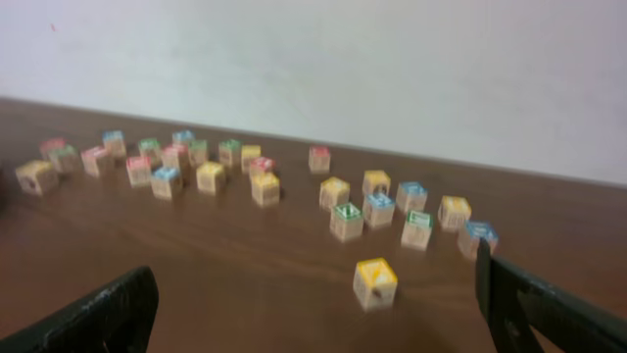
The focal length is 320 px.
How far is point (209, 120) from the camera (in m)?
0.673
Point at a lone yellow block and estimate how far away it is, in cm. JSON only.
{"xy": [375, 282], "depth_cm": 29.3}
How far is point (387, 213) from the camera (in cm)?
41.0
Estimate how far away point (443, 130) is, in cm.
58.7
